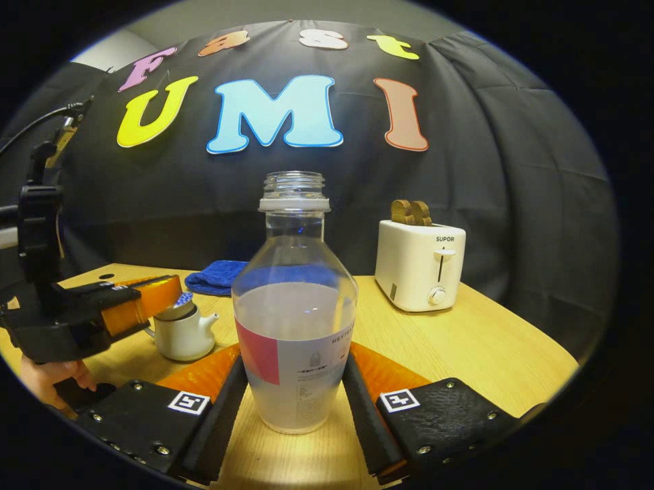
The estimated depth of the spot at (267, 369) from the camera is 7.9 centimeters.
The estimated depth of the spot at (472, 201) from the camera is 52.4 centimeters.
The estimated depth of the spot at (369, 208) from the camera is 52.0 centimeters.
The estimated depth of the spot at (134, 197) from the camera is 44.8 centimeters.
